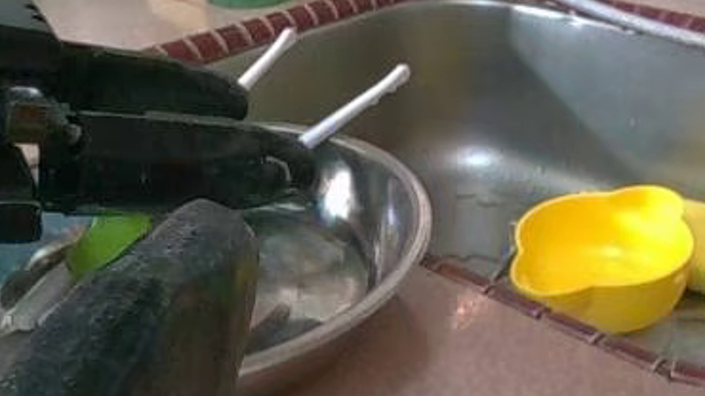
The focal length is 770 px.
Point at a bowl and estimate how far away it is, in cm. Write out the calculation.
Pixel: (603, 257)
Edge pixels: (510, 275), (692, 251)
Span in the image = sqrt((692 - 510)^2 + (275 - 251)^2) = 184 px
True span: about 10.9 cm
Depth = focal length * true span / span in the image = 770 * 10.9 / 184 = 45.6 cm
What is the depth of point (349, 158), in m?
0.274
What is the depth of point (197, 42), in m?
0.468
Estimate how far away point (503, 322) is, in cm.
23.9
